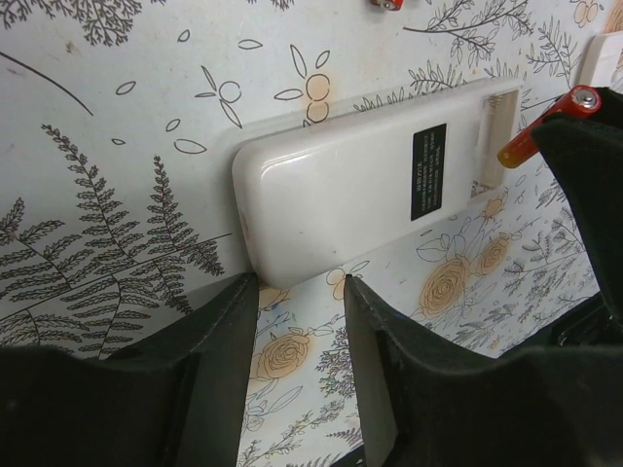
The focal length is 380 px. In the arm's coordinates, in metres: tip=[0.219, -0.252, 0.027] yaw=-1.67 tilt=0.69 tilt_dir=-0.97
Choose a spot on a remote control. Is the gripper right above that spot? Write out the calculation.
Remote control: at (370, 186)
Going straight down, the gripper lands at: (300, 283)
Error right in the image ≈ 0.023 m
Error up in the image ≈ 0.038 m
Image right, in the arm's axes = (cos(yaw), sin(yaw)) = (cos(-1.67), sin(-1.67)) = (-0.099, -0.995)
Image up, in the arm's axes = (-sin(yaw), cos(yaw)) = (0.995, -0.099)
Move = error right * image right + error up * image up = 0.023 * (-0.099, -0.995) + 0.038 * (0.995, -0.099) = (0.036, -0.027) m
New position = tip + move = (0.219, -0.252) + (0.036, -0.027) = (0.255, -0.279) m
Distance to move = sqrt(0.036^2 + (-0.027)^2) = 0.045 m
Lined up (within 0.02 m)? 0.045 >= 0.02, so no
